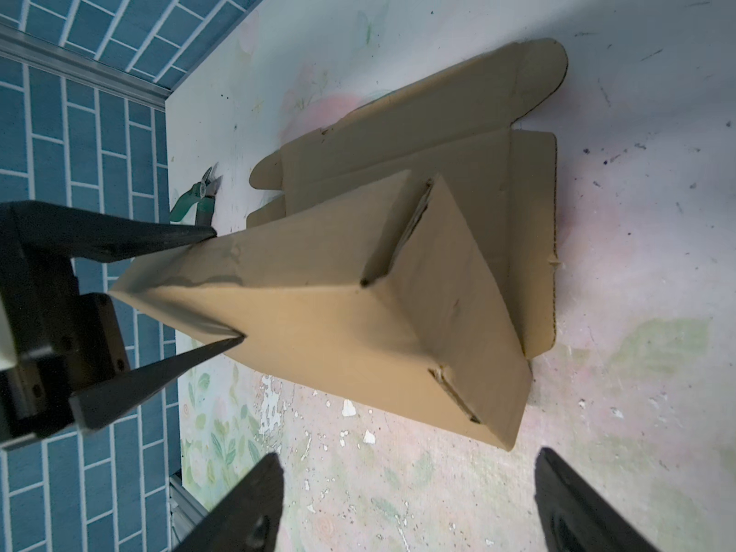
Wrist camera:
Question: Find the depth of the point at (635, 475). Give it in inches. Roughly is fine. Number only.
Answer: 6

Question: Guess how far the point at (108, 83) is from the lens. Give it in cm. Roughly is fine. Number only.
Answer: 65

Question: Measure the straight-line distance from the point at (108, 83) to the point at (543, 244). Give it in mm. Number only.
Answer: 804

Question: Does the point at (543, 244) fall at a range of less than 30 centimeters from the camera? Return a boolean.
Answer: true

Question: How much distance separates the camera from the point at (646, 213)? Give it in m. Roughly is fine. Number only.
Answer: 0.16

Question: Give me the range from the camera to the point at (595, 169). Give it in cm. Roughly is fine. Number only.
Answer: 18

